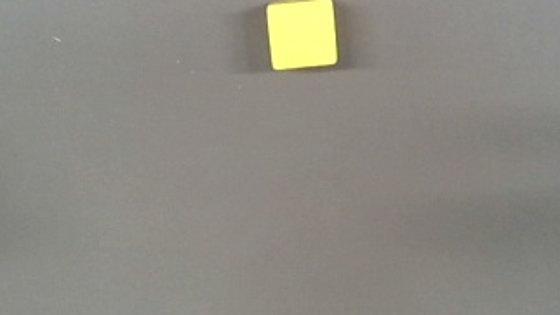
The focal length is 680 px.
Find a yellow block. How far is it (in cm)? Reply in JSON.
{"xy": [300, 25], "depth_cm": 50.6}
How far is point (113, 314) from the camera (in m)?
0.607
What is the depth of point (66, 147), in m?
0.575
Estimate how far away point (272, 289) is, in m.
0.602
